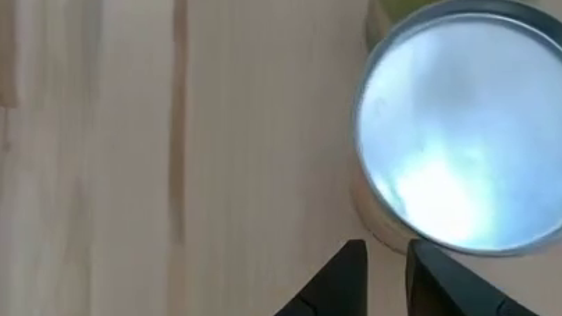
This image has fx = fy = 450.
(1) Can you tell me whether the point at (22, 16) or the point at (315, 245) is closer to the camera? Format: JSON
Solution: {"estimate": "point at (315, 245)"}
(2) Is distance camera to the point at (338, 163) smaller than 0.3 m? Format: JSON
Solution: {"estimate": true}
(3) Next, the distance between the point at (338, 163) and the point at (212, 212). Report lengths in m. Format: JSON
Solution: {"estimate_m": 0.063}
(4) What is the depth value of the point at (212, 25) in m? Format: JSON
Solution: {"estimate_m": 0.235}
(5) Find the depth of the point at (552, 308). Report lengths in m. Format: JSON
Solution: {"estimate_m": 0.182}
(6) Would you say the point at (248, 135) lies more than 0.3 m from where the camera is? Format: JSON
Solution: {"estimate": false}
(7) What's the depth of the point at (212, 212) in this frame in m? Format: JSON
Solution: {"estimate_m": 0.215}
